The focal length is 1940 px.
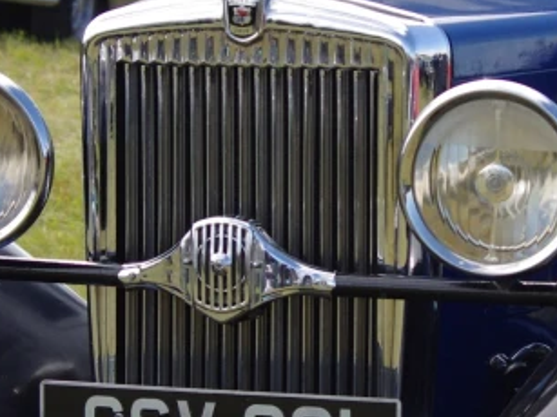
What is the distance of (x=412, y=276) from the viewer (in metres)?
3.05

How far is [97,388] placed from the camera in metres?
3.11

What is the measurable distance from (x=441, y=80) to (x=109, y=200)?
1.97 ft

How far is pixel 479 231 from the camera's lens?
292 centimetres

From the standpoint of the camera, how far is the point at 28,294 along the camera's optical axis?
3.76 metres

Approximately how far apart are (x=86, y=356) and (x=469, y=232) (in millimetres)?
1096

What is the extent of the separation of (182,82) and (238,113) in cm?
11

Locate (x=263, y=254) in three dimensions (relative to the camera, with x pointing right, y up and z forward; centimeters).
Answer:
(-2, -7, 309)

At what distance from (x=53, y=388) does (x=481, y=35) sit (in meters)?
0.90

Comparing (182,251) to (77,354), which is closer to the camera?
(182,251)

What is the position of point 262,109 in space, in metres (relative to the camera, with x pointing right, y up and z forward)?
(-0.03, 0.16, 3.13)

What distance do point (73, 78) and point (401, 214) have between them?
23.4ft

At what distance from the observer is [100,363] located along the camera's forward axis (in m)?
3.32

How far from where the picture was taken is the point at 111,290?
3.28 meters

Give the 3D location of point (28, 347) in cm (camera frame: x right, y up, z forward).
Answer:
(-46, -26, 363)

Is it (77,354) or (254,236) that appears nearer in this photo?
(254,236)

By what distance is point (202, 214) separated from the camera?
3.20 m

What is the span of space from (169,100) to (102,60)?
0.45 ft

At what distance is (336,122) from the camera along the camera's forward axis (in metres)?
3.10

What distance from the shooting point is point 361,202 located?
311 cm
